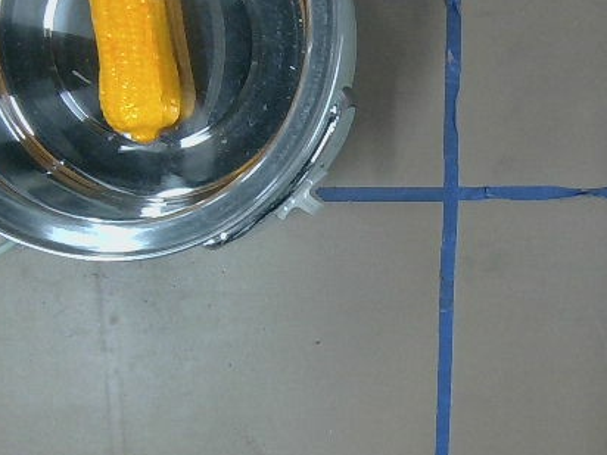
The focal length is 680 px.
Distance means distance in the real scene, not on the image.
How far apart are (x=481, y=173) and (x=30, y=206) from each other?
0.935ft

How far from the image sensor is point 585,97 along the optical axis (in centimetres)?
45.1

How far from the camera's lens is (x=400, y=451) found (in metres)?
0.504

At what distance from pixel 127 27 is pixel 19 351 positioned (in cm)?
26.3

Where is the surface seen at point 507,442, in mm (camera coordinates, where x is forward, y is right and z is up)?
(496, 152, -161)

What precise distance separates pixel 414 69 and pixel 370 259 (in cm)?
13.4

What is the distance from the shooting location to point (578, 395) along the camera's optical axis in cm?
48.5

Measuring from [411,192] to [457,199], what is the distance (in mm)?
32

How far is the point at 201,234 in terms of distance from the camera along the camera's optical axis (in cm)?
36.4

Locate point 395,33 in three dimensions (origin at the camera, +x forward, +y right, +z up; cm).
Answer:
(45.5, 6.1, 13.0)

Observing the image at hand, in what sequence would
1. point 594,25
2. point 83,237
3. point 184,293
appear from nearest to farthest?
point 83,237 → point 594,25 → point 184,293

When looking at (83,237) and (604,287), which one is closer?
(83,237)

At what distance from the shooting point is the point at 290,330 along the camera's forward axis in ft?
1.628

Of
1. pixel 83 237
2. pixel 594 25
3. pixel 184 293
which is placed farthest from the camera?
pixel 184 293

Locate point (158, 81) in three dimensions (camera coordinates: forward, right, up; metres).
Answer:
(0.403, -0.084, 0.084)

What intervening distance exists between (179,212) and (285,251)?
0.438 ft

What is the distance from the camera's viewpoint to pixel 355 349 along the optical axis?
494mm

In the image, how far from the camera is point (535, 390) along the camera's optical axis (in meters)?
0.487

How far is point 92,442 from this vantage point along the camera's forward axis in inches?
20.66

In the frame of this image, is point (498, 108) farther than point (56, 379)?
No

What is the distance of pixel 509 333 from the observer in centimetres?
48.2

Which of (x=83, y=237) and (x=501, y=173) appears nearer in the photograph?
(x=83, y=237)

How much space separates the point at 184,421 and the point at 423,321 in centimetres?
19.5
